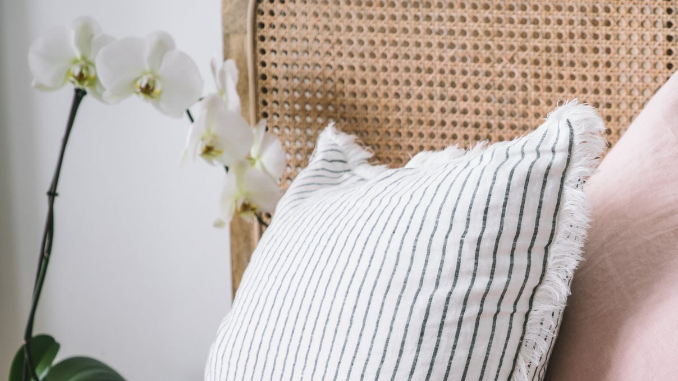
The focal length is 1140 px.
The segment joining the green orchid leaf at (78, 378) and the orchid stem at (41, 279) has a length of 0.12 metres.
The object referred to as the white orchid flower at (150, 72) is roughly 0.11 metres long.
In camera coordinates, the orchid stem at (41, 279) has a depth of 1.23 metres.
